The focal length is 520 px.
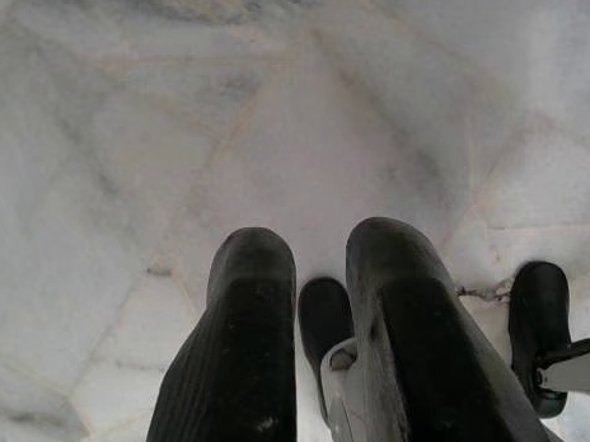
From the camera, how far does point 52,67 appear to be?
0.66 meters

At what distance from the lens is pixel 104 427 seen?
656 mm

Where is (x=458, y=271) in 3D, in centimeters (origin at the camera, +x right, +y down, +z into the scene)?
(20.8, 6.4, 66.8)

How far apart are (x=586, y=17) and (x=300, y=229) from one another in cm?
45.8

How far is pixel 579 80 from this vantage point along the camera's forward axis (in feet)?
2.21

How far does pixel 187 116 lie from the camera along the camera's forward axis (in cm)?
66.2

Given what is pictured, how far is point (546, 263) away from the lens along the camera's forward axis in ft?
2.20

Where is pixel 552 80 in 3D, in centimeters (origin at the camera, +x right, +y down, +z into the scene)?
(33.0, -18.0, 67.3)

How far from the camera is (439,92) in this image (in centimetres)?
66.9

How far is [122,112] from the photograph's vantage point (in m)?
0.66

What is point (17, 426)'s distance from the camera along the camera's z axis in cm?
65.2

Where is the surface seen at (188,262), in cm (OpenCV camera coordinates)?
(-13.5, 5.2, 66.0)

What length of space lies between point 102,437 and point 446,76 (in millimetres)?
636

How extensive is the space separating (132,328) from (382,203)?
0.35 metres

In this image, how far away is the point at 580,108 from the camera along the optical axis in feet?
2.21

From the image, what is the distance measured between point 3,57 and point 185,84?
0.24 metres

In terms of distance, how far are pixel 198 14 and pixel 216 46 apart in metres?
0.05

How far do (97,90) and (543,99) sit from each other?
1.872 ft
